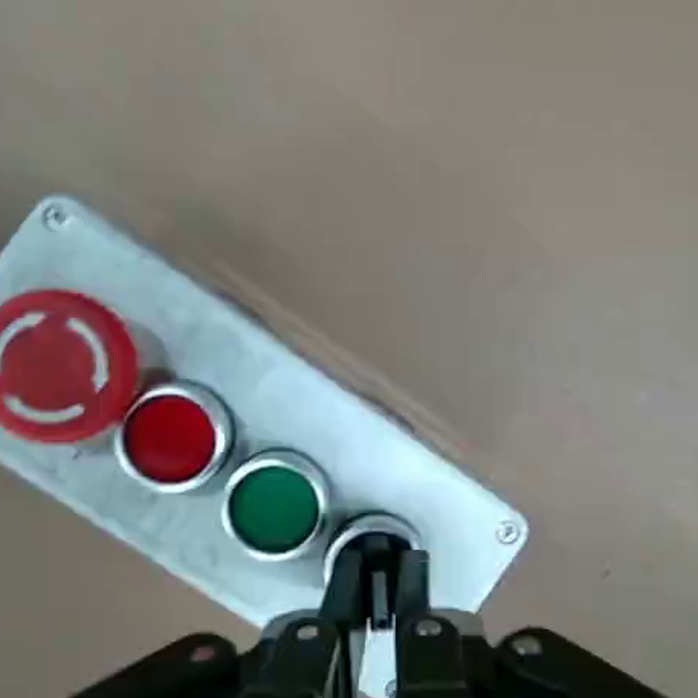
The straight-line distance between the green button at (275,510) and the small red button at (170,436) is three centimetres.
A grasp on the small red button at (170,436) requires a jaw opening of about two centimetres.
In this image, the depth of the small red button at (170,436) is roughly sixteen centimetres.
